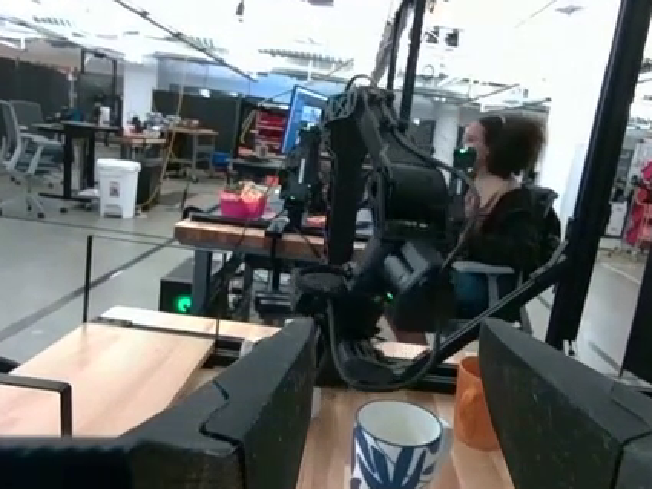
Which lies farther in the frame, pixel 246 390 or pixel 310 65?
pixel 310 65

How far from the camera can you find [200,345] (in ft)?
2.423

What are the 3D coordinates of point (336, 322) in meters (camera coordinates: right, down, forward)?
(0.012, 0.085, 0.539)

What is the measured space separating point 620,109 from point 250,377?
733 millimetres

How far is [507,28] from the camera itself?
15.093 feet

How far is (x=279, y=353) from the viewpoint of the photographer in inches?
3.36

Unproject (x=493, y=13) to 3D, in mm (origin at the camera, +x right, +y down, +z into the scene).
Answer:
(1570, -2169, 4580)

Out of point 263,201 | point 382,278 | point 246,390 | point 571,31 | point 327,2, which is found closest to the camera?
point 246,390

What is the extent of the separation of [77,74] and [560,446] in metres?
6.273

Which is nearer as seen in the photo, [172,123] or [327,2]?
[327,2]

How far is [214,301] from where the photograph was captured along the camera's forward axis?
6.816 ft

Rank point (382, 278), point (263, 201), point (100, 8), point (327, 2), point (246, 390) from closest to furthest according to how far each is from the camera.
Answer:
point (246, 390) < point (382, 278) < point (263, 201) < point (327, 2) < point (100, 8)

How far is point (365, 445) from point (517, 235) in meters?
1.648

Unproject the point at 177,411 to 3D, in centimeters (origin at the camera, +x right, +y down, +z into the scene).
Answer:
(-1.9, 2.2, 6.6)

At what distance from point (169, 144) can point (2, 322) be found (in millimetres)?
3085

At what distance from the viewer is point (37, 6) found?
5.367 metres

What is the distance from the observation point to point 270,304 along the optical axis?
285.0 cm

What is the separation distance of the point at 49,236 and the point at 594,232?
505.5 centimetres

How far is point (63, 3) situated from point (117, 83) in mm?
919

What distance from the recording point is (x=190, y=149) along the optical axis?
5588mm

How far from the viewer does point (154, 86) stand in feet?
18.210

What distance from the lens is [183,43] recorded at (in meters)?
5.367

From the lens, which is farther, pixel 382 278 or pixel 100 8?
pixel 100 8
